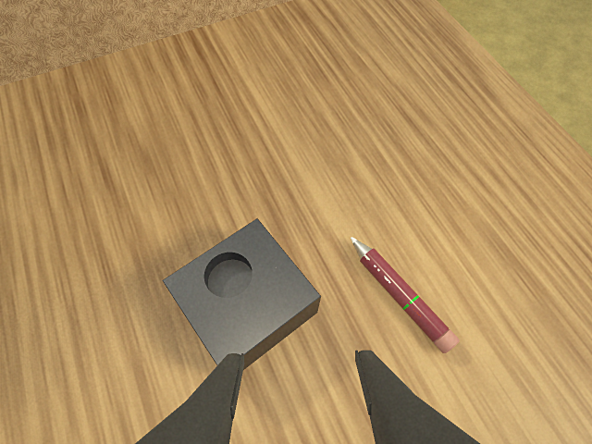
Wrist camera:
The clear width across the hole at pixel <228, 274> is 1.3 inches.
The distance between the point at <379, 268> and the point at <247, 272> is 4.0 inches.
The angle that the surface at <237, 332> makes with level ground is 0°.
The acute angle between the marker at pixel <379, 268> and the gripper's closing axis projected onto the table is 54°.
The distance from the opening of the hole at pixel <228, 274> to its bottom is 0.6 inches.
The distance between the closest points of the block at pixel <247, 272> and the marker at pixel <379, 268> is 2.0 inches.
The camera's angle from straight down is 27°.
